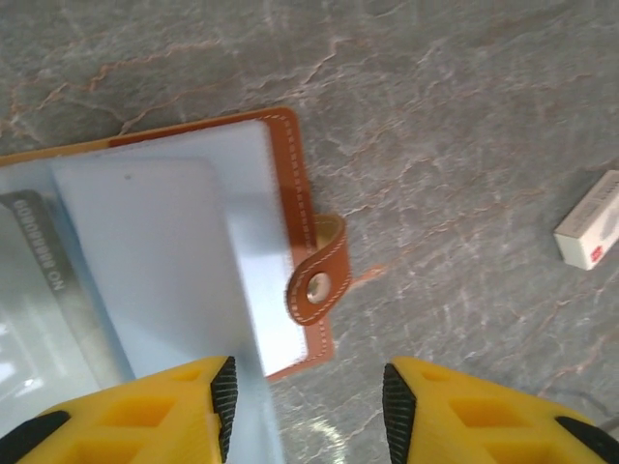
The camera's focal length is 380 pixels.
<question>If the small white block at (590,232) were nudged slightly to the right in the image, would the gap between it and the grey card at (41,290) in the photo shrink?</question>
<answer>No</answer>
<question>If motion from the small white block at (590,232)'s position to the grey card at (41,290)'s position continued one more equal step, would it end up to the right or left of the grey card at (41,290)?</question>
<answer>Left</answer>
